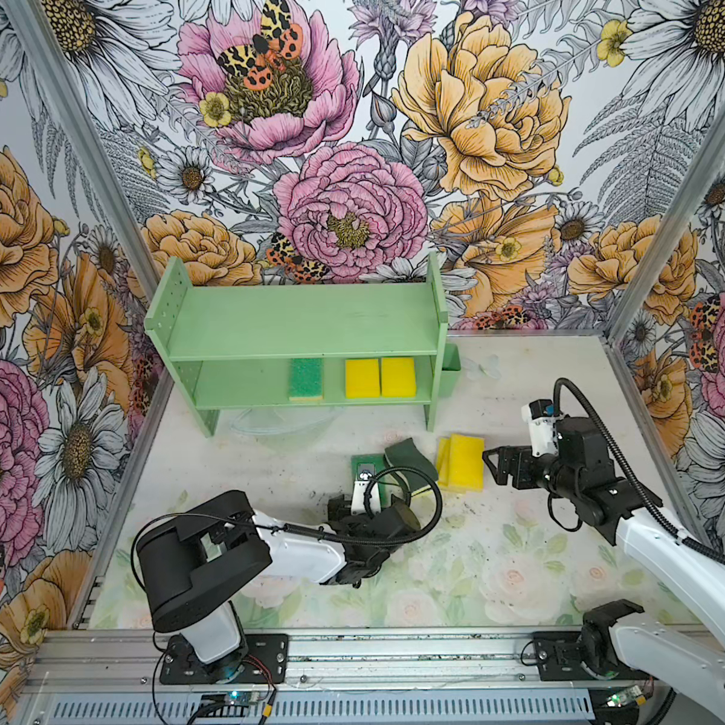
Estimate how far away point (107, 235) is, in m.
0.974
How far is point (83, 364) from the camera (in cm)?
88.6
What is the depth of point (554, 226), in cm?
105.0
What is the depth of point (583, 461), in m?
0.641
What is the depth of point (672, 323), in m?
1.055
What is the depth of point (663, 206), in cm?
101.3
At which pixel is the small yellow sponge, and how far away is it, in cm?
(362, 376), 95.1 cm
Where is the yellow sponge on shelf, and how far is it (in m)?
(398, 373), 0.956 m
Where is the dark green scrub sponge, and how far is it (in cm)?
(405, 450), 96.2 cm
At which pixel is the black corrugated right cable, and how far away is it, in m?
(701, 551), 0.505 m
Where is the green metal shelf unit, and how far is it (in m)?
(219, 362), 1.013 m
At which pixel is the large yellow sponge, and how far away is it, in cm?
(460, 470), 91.6 cm
